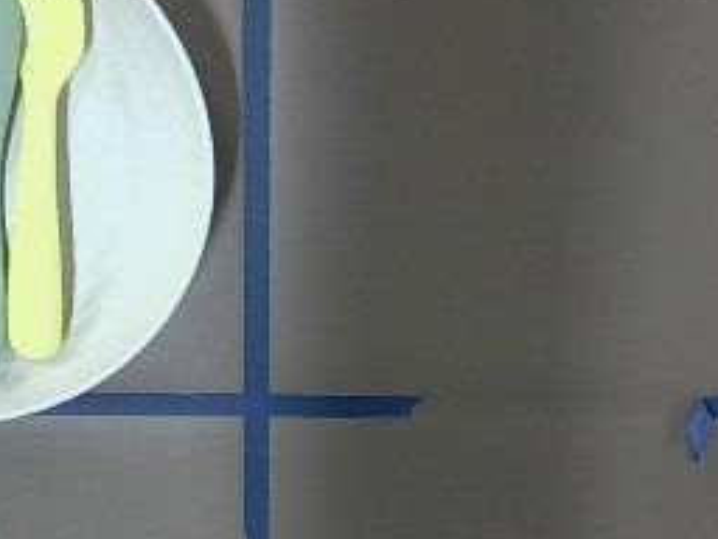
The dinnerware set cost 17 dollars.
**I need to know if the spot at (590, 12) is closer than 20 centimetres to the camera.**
No.

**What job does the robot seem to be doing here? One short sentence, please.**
It may be setting or clearing tableware, but no action is plainly under way in this view.

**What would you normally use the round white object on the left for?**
Serving or holding food

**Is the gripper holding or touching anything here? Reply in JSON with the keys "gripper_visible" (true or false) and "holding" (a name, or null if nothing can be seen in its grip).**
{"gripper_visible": false, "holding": null}

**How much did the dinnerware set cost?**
17 dollars

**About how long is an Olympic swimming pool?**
50 metres

